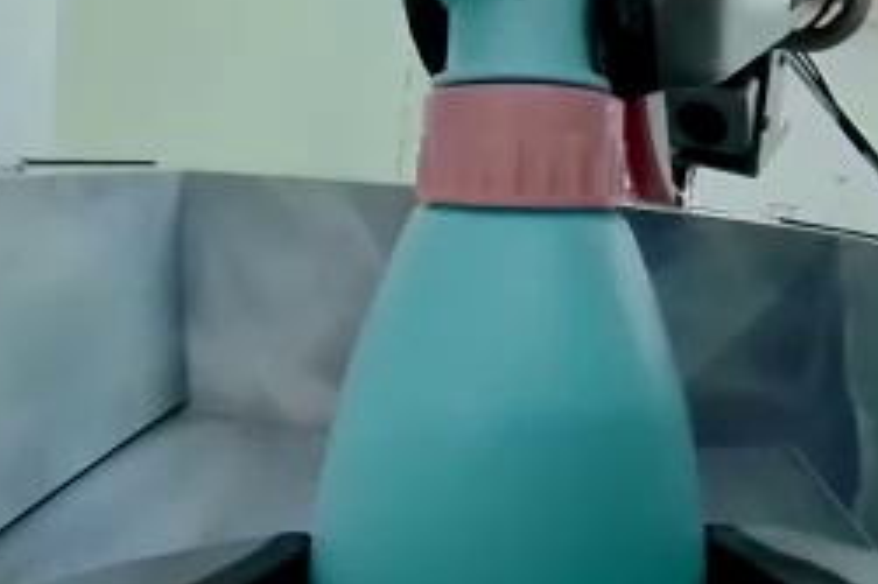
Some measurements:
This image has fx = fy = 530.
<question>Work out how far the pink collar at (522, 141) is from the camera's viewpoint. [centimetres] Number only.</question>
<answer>8.3</answer>
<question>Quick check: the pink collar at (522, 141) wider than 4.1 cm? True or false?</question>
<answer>False</answer>
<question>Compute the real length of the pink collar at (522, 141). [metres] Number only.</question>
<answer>0.035</answer>
